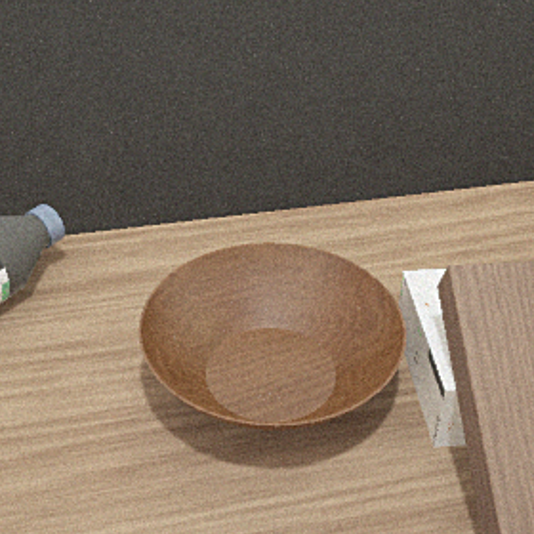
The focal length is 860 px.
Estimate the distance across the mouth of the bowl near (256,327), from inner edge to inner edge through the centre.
approximately 6 inches

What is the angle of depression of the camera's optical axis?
approximately 39 degrees

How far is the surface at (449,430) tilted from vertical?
approximately 0 degrees

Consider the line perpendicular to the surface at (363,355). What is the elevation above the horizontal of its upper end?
approximately 45 degrees

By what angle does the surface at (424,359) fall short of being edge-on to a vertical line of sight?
approximately 2 degrees

